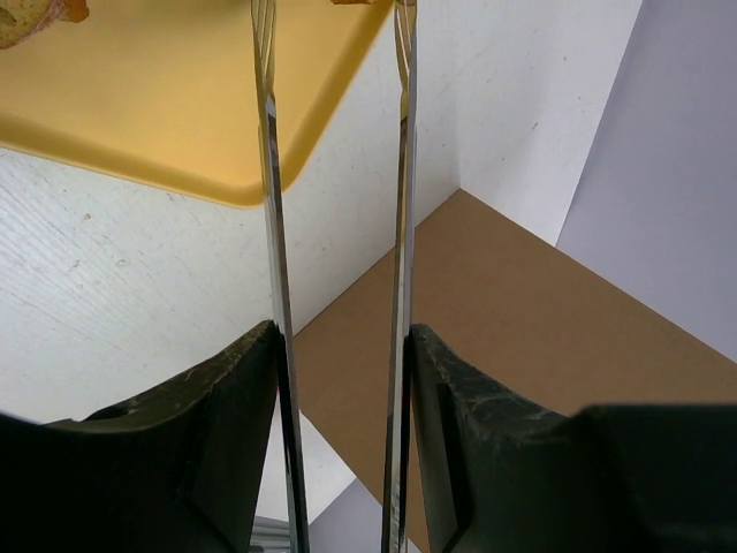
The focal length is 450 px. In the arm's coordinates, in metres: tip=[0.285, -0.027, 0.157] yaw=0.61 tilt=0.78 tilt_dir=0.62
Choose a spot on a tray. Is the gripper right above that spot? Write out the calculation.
Tray: at (150, 104)
Spot straight below the gripper: (146, 156)
Offset right in the image ≈ 0.010 m
Offset up in the image ≈ 0.022 m
Image right, in the arm's axes = (cos(yaw), sin(yaw)) = (cos(0.61), sin(0.61)) = (0.820, 0.573)
Image up, in the arm's axes = (-sin(yaw), cos(yaw)) = (-0.573, 0.820)
Move = offset right · image right + offset up · image up = 0.010 · (0.820, 0.573) + 0.022 · (-0.573, 0.820) = (-0.004, 0.024) m
Target = tip + move = (0.285, -0.027) + (-0.004, 0.024) = (0.281, -0.003) m
Distance to move = √((-0.004)² + 0.024²) = 0.024 m
Lined up (within 0.02 m)? 0.024 ≥ 0.02, so no
